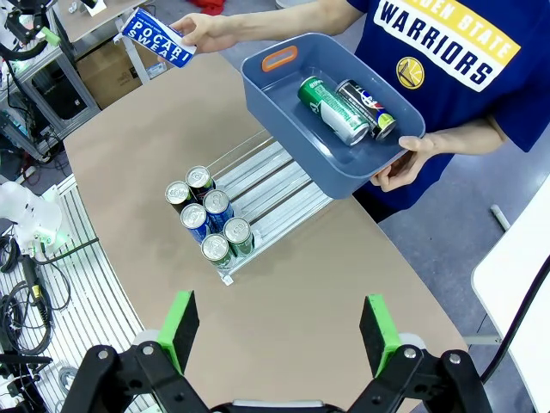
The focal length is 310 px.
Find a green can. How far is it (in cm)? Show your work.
Position in the image: (237, 231)
Opposite edges: (229, 242), (250, 230)
Size in pixels = √((250 - 229)² + (242 - 230)²) = 24 px
Actual size ≈ 4.5 cm
Distance = focal length × actual size / size in pixels = 310 × 4.5 / 24 = 58.1 cm
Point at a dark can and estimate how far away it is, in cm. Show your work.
Position in the image: (216, 202)
Opposite edges: (209, 214), (230, 205)
Size in pixels = √((230 - 209)² + (214 - 205)²) = 23 px
Actual size ≈ 4.5 cm
Distance = focal length × actual size / size in pixels = 310 × 4.5 / 23 = 60.7 cm
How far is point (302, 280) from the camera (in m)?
0.684
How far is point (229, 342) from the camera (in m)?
0.639
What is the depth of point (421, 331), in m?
0.640
